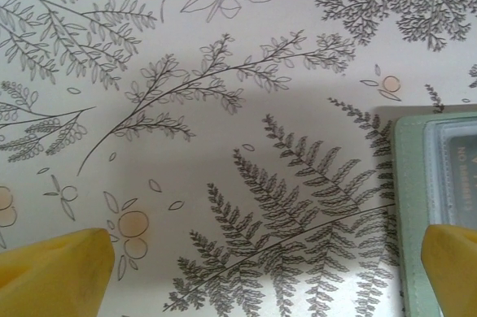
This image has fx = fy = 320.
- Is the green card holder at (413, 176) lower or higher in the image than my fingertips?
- higher
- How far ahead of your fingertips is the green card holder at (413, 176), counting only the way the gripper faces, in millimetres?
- ~37 millimetres
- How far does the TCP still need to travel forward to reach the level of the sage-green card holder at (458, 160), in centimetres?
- ~3.7 centimetres
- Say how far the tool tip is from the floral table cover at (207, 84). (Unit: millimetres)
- ~73 millimetres
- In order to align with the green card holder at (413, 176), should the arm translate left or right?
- right
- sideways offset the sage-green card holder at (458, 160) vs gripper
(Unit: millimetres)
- right: 76 millimetres
